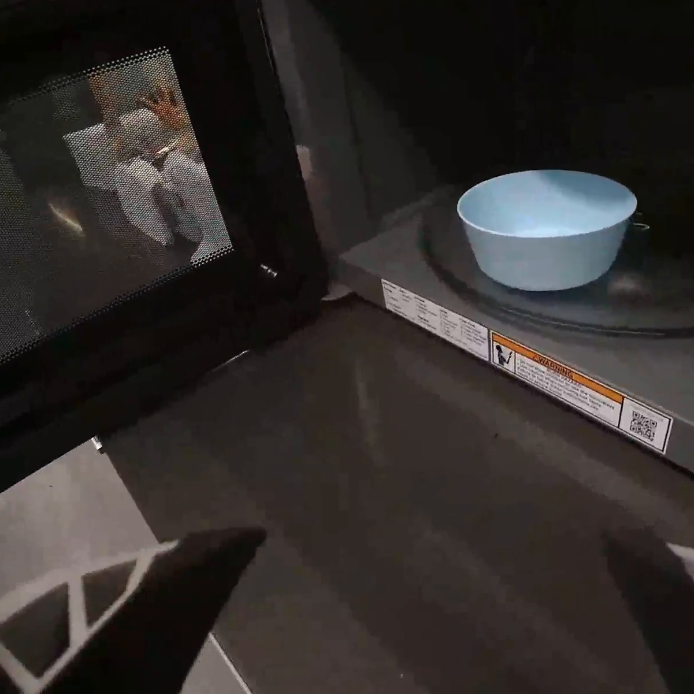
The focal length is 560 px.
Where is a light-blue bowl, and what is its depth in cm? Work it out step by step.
Position in the image: (531, 253)
Edge pixels: (465, 230), (625, 230)
Size in pixels = 625 - 465 = 160 px
True size ≈ 10.0 cm
Depth = focal length * true size / size in pixels = 560 * 10.0 / 160 = 35.0 cm
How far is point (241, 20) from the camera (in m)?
0.349
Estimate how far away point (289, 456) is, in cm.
36.5
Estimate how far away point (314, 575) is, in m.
0.295
